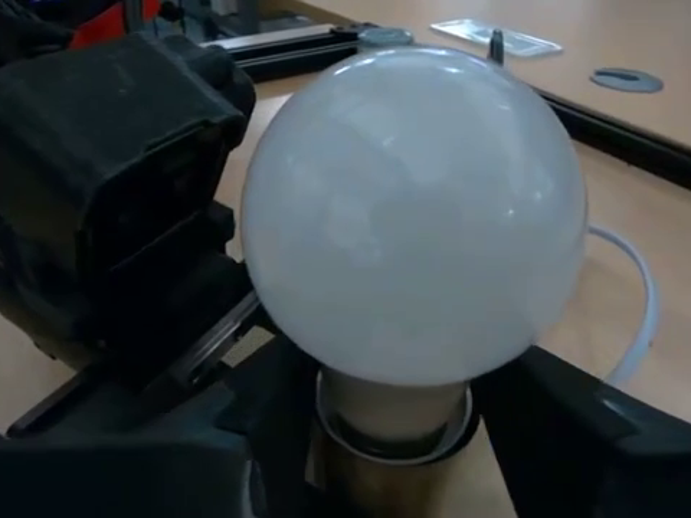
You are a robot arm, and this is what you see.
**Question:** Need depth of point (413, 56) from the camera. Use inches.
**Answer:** 3 inches from the camera.

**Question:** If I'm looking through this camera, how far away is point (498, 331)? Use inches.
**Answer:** I'd say 3 inches.

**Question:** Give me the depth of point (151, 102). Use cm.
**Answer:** Point (151, 102) sits about 10 centimeters away.

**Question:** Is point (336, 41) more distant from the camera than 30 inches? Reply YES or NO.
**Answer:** NO

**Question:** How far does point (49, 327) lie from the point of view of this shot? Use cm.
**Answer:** That's 13 centimeters.

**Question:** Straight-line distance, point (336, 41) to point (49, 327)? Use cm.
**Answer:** Estimated: 52 centimeters.

